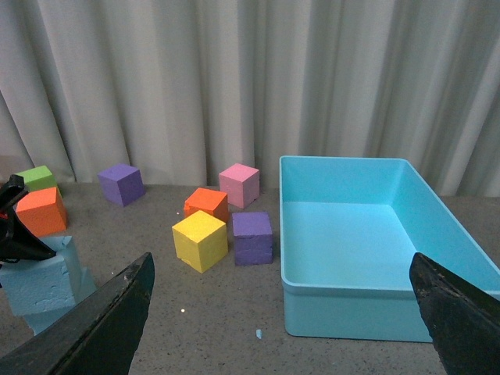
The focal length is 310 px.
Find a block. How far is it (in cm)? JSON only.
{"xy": [200, 236], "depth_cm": 45.6}
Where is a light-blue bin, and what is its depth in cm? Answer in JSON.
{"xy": [358, 215], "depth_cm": 60.7}
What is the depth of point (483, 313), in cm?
7.1
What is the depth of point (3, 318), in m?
0.410
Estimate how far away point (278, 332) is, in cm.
38.7
